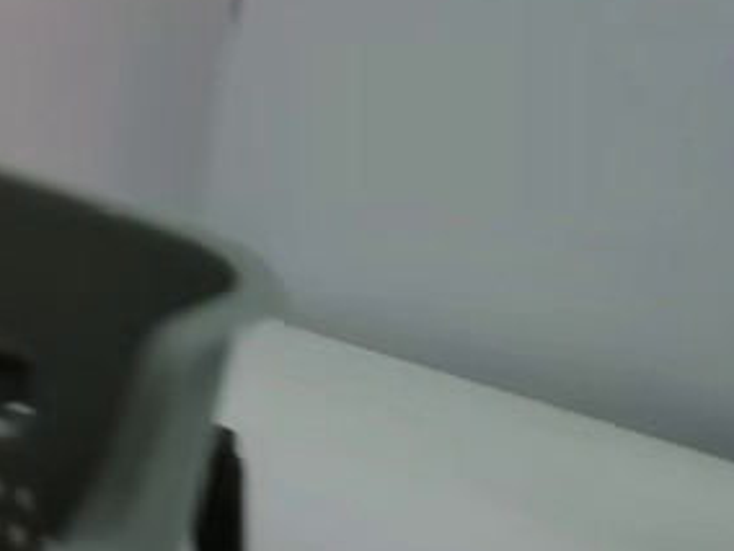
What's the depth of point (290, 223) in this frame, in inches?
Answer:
Approximately 37.3 in.
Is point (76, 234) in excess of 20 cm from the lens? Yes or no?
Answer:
Yes.
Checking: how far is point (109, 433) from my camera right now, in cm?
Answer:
Approximately 36.1 cm.
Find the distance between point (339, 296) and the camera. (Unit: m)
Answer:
Approximately 0.948 m.
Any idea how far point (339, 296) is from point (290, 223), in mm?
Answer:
Approximately 52 mm.
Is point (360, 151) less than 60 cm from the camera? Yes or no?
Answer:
No.
